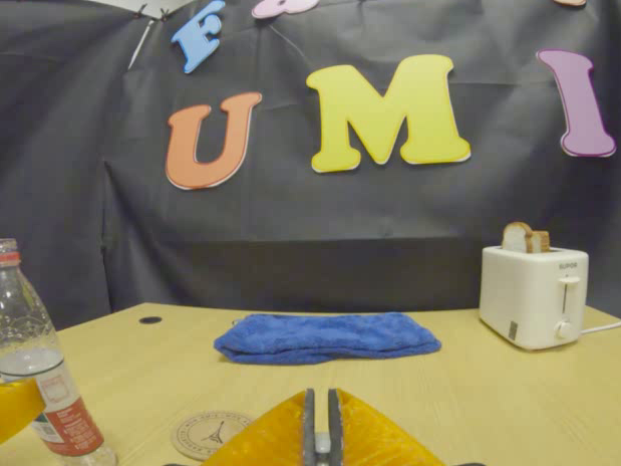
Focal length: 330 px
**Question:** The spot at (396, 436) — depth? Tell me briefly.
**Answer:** I'd say 9.1 cm.

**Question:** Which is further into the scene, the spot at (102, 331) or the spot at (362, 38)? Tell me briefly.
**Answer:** The spot at (362, 38) is the more distant one.

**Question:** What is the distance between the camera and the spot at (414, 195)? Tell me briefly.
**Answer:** The spot at (414, 195) sits about 66.4 cm away.

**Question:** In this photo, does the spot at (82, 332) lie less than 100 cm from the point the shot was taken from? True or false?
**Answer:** true

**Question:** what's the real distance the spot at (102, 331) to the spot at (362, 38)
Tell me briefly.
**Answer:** I'd say 102.0 cm.

